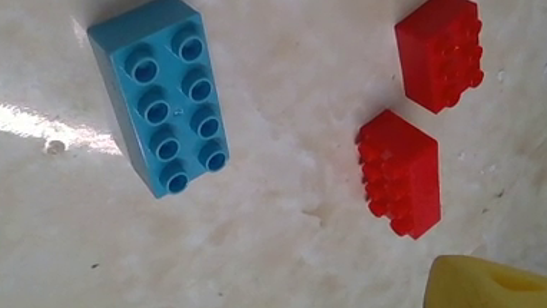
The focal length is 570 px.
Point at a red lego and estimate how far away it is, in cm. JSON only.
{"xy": [438, 36], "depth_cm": 24.5}
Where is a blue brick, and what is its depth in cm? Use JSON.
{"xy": [152, 47], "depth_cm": 17.0}
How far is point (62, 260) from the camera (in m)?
0.216
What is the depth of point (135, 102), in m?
0.176
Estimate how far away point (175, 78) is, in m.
0.179
